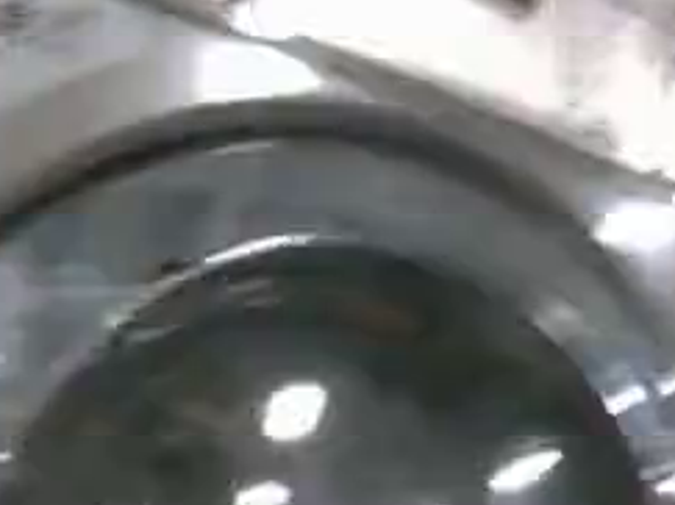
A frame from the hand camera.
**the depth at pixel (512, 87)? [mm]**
The depth is 553 millimeters.

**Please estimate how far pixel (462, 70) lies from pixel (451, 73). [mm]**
Around 8 millimeters.

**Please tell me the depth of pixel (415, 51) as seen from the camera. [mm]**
I'd estimate 527 millimeters.

